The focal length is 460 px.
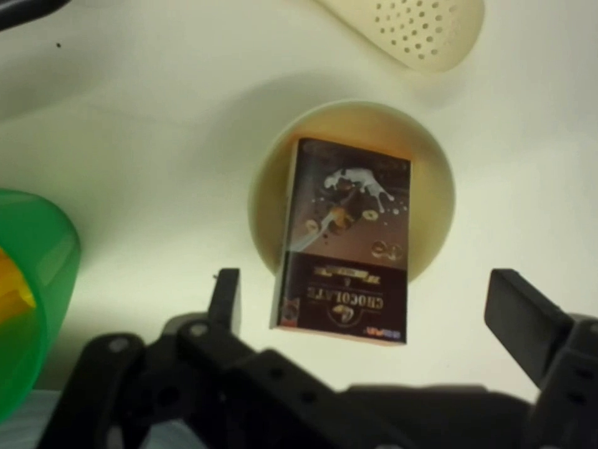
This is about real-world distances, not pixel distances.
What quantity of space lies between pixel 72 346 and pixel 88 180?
0.267ft

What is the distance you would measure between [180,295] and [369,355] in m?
0.10

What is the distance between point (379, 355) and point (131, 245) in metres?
0.14

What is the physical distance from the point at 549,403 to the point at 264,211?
11.2 centimetres

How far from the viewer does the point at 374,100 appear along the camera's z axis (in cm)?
20.4

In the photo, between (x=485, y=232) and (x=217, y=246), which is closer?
(x=217, y=246)

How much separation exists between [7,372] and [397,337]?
0.14 meters

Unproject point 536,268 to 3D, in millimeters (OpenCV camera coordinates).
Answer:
(122, 23, 243)

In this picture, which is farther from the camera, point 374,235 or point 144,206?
point 144,206

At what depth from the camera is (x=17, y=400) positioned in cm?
13.2

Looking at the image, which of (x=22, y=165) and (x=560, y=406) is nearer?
(x=560, y=406)

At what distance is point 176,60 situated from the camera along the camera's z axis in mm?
186

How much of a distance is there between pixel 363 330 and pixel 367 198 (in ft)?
0.15

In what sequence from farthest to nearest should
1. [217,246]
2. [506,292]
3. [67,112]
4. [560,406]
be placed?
[217,246]
[67,112]
[506,292]
[560,406]

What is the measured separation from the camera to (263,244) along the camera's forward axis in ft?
0.57

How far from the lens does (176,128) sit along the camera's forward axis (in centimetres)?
19.3

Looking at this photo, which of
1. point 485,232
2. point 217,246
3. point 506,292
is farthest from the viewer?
point 485,232

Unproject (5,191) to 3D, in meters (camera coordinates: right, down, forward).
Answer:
(-0.113, -0.013, 0.170)

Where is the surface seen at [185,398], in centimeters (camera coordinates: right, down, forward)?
(-2.9, 4.5, 11.5)

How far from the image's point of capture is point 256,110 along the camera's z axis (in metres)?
0.20

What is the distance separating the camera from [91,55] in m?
0.18

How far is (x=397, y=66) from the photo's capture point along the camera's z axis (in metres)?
0.20

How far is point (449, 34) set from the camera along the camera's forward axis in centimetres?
19.0
